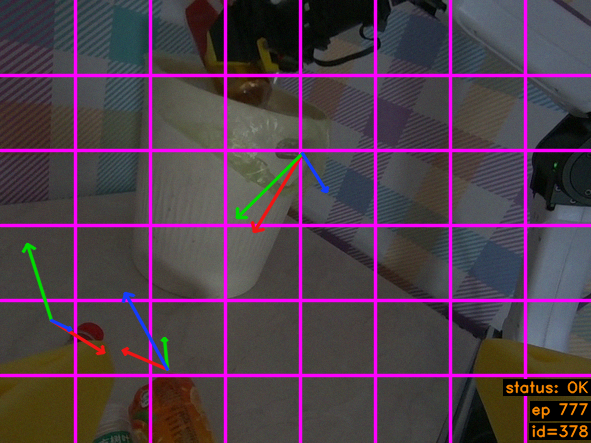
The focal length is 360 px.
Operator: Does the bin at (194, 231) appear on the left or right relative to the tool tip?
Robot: left
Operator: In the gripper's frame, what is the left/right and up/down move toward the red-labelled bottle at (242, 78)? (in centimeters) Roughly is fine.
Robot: 6 cm left, then 4 cm up
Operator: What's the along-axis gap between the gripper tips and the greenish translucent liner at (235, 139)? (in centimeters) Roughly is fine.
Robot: approximately 35 cm
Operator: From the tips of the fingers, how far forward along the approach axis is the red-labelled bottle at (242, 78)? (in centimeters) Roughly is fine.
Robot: approximately 38 cm
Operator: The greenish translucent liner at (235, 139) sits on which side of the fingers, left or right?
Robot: left
